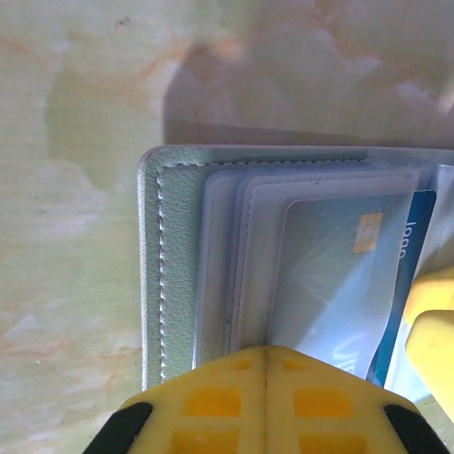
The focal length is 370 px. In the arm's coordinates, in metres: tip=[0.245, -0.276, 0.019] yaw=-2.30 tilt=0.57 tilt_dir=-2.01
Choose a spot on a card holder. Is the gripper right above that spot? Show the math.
Card holder: pixel (174, 174)
Where the gripper would land: (266, 342)
Gap right in the picture ≈ -0.019 m
Gap up in the picture ≈ 0.046 m
Picture right, in the arm's axes = (cos(yaw), sin(yaw)) = (cos(-2.30), sin(-2.30)) = (-0.666, -0.746)
Picture up, in the arm's axes = (-sin(yaw), cos(yaw)) = (0.746, -0.666)
Move = gap right · picture right + gap up · picture up = -0.019 · (-0.666, -0.746) + 0.046 · (0.746, -0.666) = (0.047, -0.016) m
Goal = tip + move = (0.245, -0.276) + (0.047, -0.016) = (0.292, -0.292) m
Length of the move = √(0.047² + (-0.016)²) = 0.050 m
Lined up (within 0.02 m)? 0.050 ≥ 0.02, so no
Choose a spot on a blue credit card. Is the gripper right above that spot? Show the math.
Blue credit card: pixel (423, 202)
Where the gripper would land: (266, 342)
Gap right in the picture ≈ 0.050 m
Gap up in the picture ≈ 0.031 m
Picture right, in the arm's axes = (cos(yaw), sin(yaw)) = (cos(-2.30), sin(-2.30)) = (-0.666, -0.746)
Picture up, in the arm's axes = (-sin(yaw), cos(yaw)) = (0.746, -0.666)
Move = gap right · picture right + gap up · picture up = 0.050 · (-0.666, -0.746) + 0.031 · (0.746, -0.666) = (-0.010, -0.058) m
Goal = tip + move = (0.245, -0.276) + (-0.010, -0.058) = (0.235, -0.334) m
Length of the move = √((-0.010)² + (-0.058)²) = 0.059 m
Lined up (within 0.02 m)? 0.059 ≥ 0.02, so no
